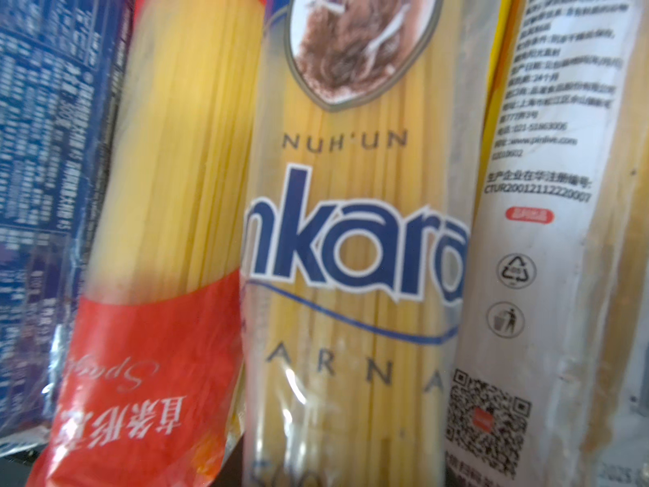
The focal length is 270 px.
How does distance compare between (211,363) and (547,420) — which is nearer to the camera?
(547,420)

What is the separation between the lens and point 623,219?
0.079m

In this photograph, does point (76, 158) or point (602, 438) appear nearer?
point (602, 438)

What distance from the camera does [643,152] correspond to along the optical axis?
0.081 m

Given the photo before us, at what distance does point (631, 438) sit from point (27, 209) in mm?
206

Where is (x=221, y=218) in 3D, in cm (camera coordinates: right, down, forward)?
(-3.8, -0.9, 10.4)

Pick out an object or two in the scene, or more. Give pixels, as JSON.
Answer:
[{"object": "Ankara pack", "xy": [359, 253]}]

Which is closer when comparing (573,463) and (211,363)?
(573,463)

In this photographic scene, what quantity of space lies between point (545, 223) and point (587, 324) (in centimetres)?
3.0

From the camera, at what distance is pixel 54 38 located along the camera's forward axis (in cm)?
10.2

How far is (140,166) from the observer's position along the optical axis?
0.341 feet

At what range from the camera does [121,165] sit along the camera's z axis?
0.106m

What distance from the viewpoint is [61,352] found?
0.367 ft

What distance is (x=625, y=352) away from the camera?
0.248 ft

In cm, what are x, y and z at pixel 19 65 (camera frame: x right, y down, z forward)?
(-10.3, -5.6, 9.7)

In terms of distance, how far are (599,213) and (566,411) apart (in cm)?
5.6

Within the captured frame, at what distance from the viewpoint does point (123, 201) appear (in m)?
0.102

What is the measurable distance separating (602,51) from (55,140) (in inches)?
7.50
